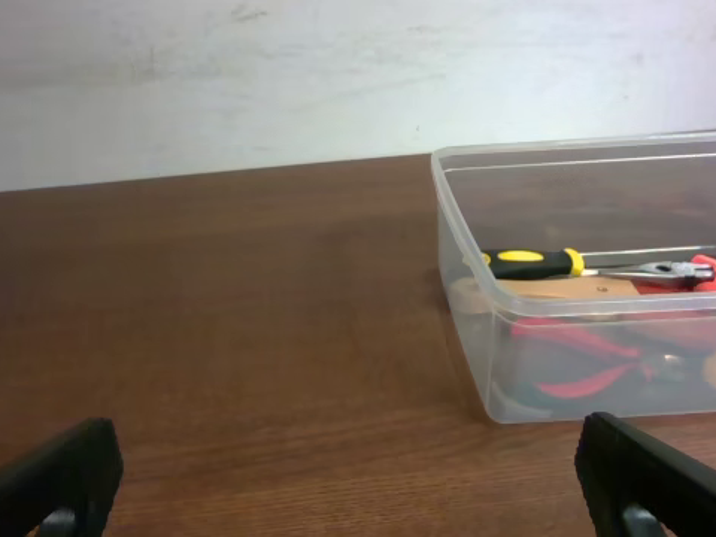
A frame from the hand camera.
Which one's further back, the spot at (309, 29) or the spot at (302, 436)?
spot at (309, 29)
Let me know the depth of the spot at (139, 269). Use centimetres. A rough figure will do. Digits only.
43
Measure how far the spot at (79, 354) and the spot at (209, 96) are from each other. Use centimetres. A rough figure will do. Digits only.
33
